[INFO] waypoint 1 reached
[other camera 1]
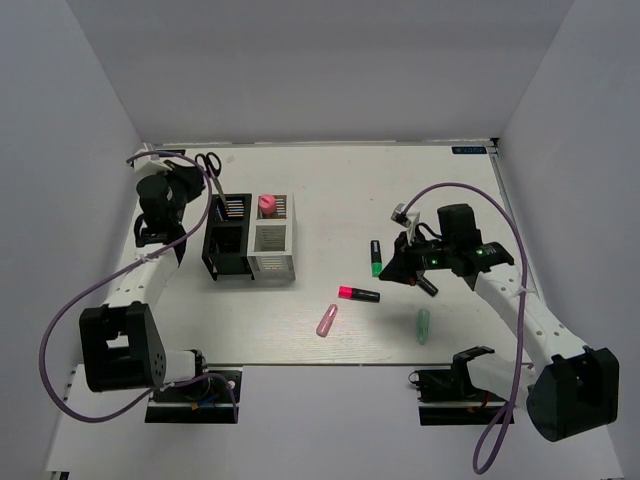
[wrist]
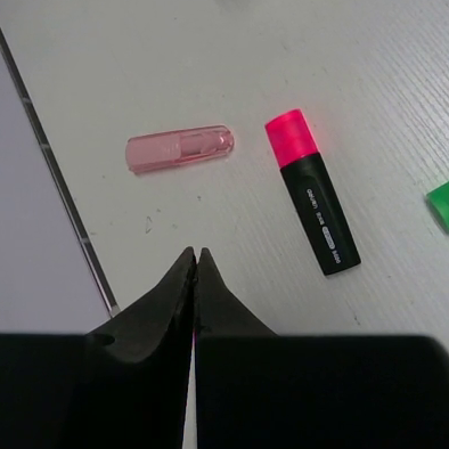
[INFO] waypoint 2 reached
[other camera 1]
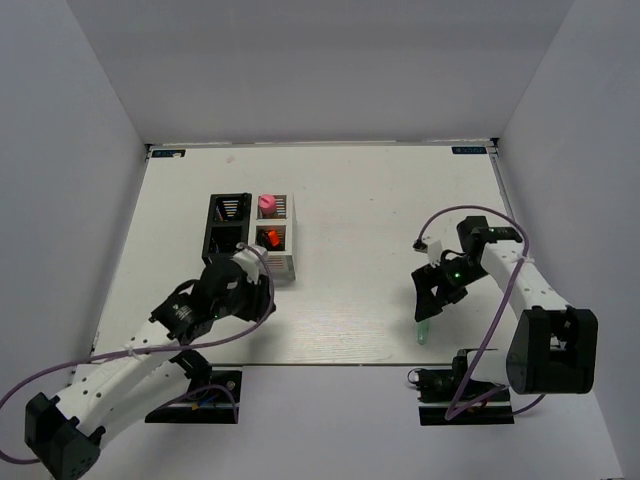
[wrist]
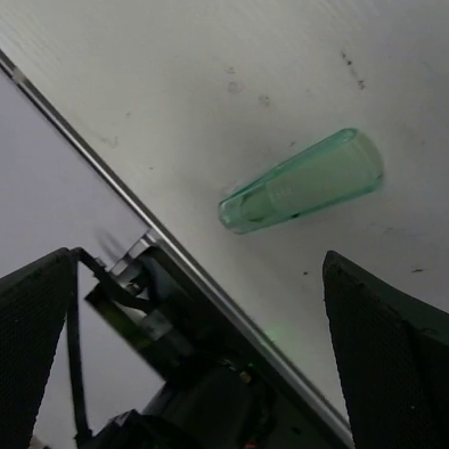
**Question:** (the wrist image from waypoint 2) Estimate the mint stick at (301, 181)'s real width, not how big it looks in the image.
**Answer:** roughly 0.026 metres

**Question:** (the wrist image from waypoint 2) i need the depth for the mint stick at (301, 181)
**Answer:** roughly 0.191 metres

